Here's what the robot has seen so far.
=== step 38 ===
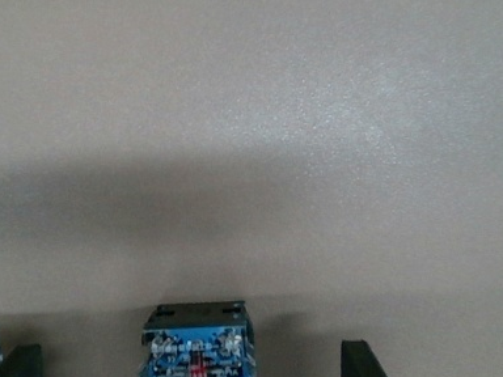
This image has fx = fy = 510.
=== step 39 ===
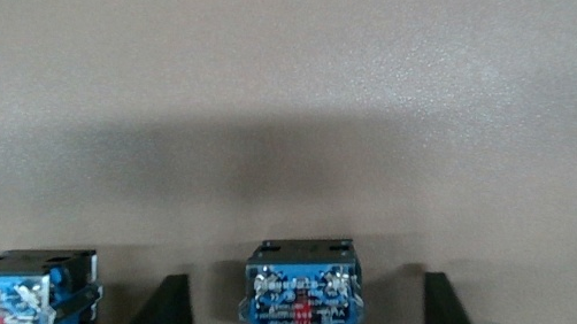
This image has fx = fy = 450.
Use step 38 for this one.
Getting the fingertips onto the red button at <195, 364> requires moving 0.1 cm right, 0.2 cm down and 0.4 cm back.
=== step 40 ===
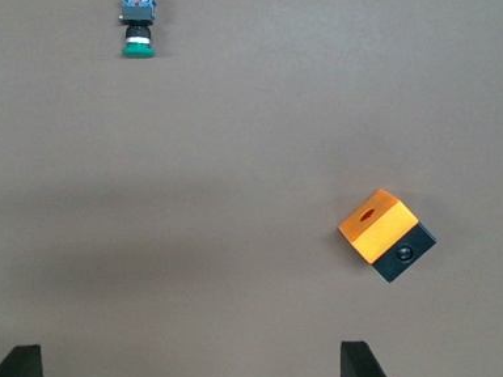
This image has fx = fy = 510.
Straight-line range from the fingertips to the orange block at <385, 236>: 43.6 cm.
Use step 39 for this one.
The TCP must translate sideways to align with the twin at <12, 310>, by 9.0 cm left.
